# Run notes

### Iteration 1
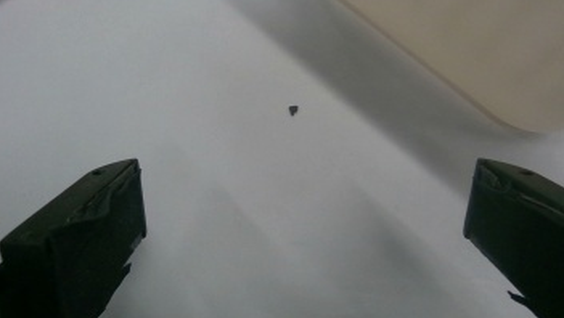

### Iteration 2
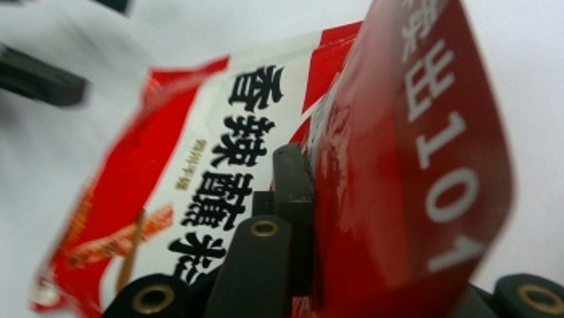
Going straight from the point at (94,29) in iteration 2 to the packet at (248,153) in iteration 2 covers 17.5 cm.
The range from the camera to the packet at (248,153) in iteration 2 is 19.6 cm.
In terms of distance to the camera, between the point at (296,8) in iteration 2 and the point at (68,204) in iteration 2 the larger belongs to the point at (296,8) in iteration 2.
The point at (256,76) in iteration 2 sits 22.2 cm from the camera.
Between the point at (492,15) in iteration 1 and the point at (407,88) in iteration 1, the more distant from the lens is the point at (407,88) in iteration 1.
